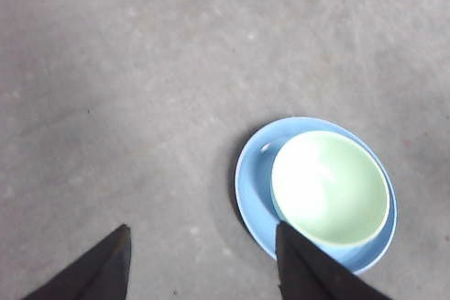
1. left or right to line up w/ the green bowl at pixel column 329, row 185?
right
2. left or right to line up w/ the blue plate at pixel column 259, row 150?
right
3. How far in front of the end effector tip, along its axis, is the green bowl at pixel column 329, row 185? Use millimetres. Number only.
365
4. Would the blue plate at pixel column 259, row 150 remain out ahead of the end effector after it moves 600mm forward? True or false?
false
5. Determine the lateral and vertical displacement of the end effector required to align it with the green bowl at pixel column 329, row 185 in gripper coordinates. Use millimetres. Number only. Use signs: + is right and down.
156, 172
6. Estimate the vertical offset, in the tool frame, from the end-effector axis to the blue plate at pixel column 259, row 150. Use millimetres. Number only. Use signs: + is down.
129
